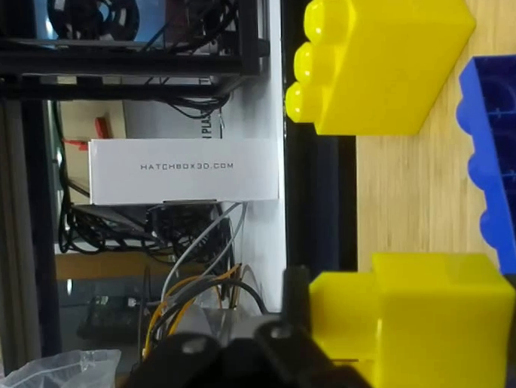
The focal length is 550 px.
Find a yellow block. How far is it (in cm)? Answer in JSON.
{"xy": [387, 33], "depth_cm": 32.8}
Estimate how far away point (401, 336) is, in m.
0.154
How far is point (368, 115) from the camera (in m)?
0.384
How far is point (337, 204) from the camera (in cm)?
64.2
